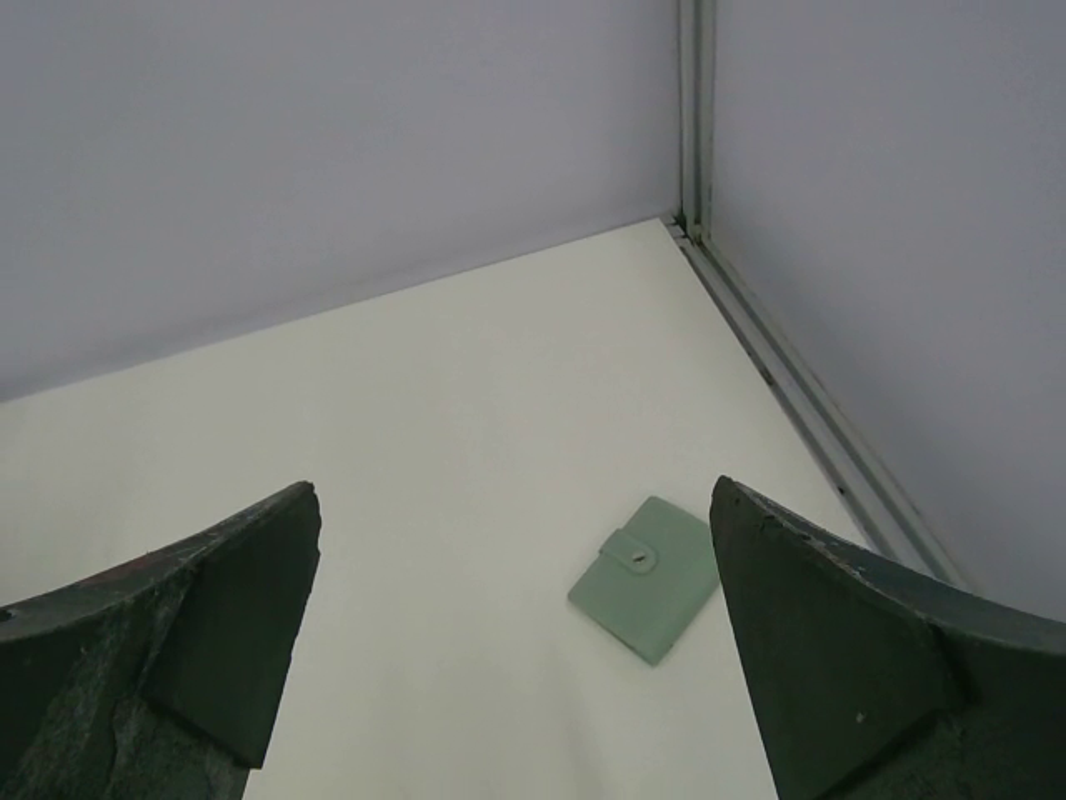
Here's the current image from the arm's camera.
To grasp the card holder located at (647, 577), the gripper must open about 8 centimetres.
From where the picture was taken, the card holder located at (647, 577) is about 46 centimetres away.
